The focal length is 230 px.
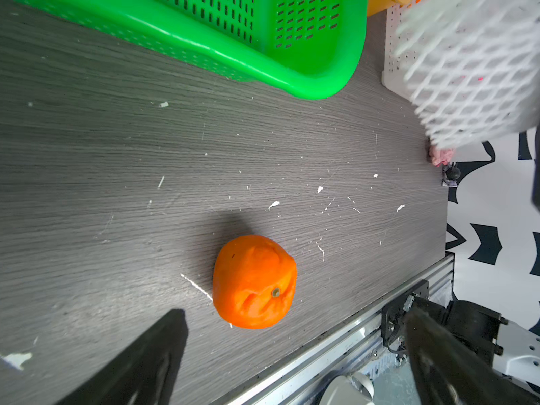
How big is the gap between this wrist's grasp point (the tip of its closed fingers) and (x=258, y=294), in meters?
0.08

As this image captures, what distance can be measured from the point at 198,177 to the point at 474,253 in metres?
0.77

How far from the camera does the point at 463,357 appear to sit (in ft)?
0.21

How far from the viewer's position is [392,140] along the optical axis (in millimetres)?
388

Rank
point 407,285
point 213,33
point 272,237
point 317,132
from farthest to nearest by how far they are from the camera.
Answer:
1. point 407,285
2. point 317,132
3. point 272,237
4. point 213,33

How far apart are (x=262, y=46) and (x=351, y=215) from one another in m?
0.24

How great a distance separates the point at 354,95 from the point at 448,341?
1.044ft

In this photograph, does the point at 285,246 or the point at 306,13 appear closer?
the point at 306,13

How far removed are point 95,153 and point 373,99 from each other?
14.16 inches

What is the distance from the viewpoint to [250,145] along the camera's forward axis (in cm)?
22.9

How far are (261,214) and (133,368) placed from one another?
0.583 feet

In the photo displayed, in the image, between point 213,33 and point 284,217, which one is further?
point 284,217

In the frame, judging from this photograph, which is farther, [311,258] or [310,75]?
[311,258]

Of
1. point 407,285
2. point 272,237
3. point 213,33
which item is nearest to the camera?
point 213,33

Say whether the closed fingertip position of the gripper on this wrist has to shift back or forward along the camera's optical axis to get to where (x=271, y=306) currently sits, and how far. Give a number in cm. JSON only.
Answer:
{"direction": "forward", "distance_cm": 8.4}

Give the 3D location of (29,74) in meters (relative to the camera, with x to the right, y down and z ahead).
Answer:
(-0.140, -0.070, 0.144)

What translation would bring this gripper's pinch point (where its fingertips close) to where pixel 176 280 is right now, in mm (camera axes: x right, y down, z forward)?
(-87, 14, 105)

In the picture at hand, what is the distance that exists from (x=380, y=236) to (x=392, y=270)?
0.09m

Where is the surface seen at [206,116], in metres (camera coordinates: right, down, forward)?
(-0.055, -0.071, 0.202)

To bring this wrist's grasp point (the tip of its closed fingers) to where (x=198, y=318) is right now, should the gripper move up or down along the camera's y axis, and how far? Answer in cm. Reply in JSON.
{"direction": "down", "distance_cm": 5.1}

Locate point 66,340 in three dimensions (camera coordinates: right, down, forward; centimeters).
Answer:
(-13.4, 8.6, 16.6)

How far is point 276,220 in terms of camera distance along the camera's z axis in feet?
0.84

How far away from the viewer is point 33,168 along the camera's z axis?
0.488 feet

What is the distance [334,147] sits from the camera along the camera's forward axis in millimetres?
300

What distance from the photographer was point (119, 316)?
0.18m

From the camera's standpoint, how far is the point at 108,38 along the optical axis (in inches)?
6.33

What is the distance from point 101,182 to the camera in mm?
167
